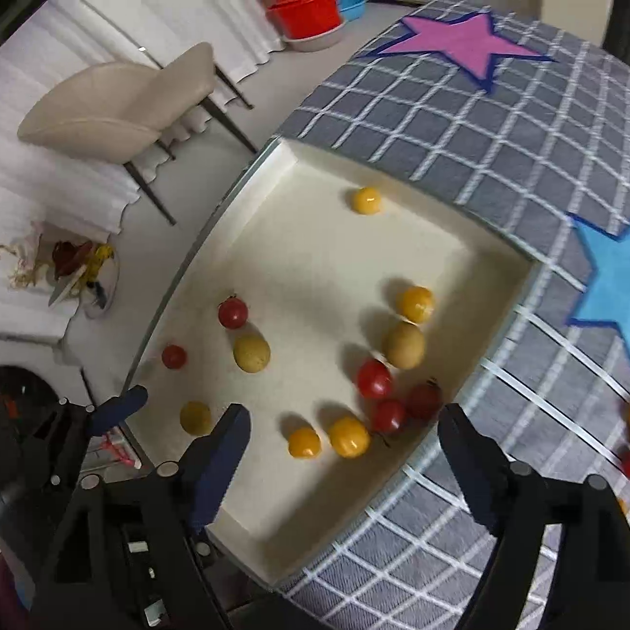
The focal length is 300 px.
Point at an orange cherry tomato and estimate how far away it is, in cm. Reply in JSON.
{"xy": [348, 437], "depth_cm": 16.4}
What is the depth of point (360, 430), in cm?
16.6
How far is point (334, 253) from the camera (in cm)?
20.0
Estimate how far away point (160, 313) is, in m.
0.201
